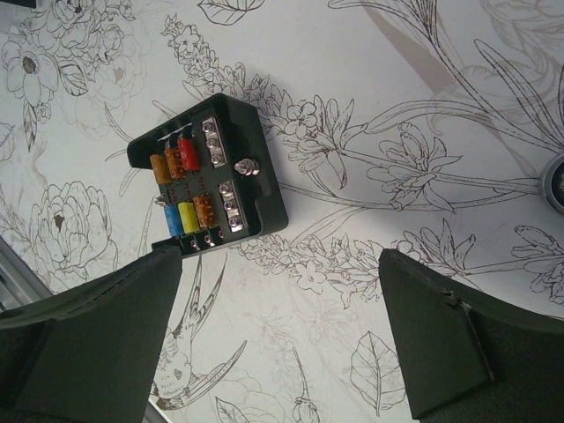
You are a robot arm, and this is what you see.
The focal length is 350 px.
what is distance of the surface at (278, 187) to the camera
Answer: around 21.8 cm
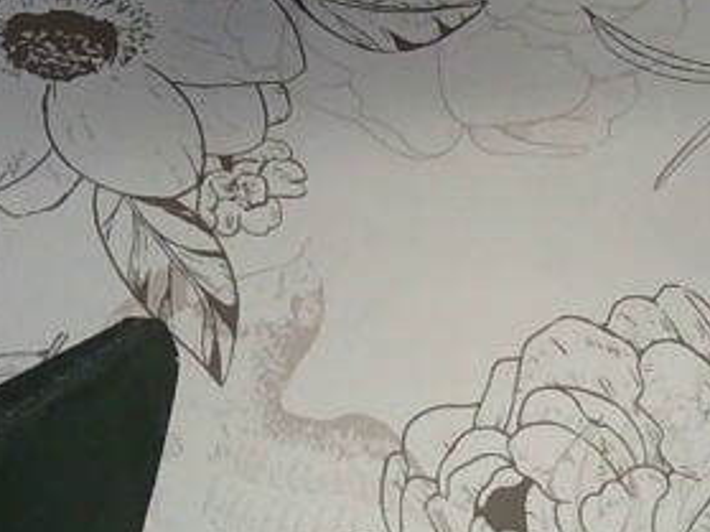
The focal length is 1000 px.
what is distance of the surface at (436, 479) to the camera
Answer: around 25.2 cm
